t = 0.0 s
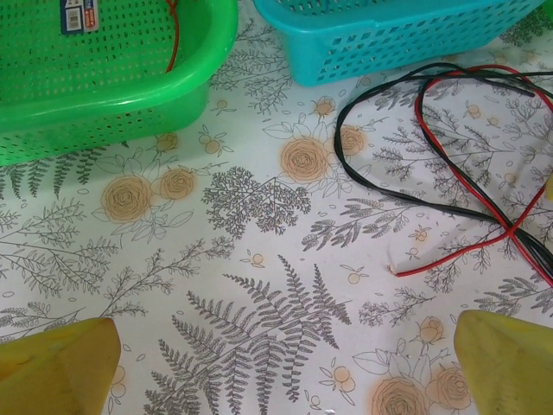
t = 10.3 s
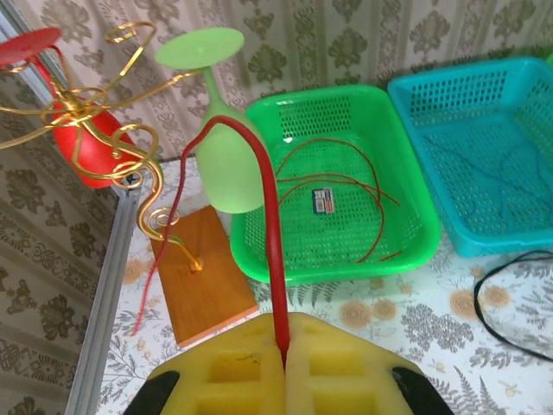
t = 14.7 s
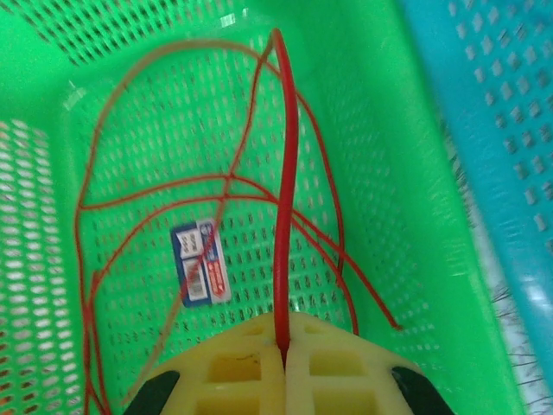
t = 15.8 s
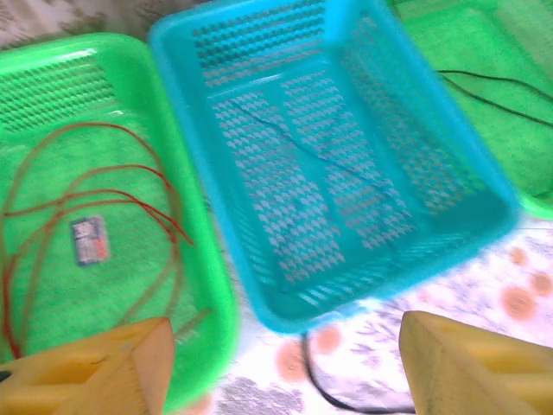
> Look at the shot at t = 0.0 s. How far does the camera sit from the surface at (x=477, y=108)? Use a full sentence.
The photo places the surface at (x=477, y=108) at a depth of 30.1 cm.
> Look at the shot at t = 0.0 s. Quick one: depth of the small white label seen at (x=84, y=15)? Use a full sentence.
The depth at the small white label seen at (x=84, y=15) is 31.8 cm.
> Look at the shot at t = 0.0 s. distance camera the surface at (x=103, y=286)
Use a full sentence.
Relative to the camera, the surface at (x=103, y=286) sits at a depth of 24.8 cm.
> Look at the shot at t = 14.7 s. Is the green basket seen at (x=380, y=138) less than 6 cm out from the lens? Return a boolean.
False
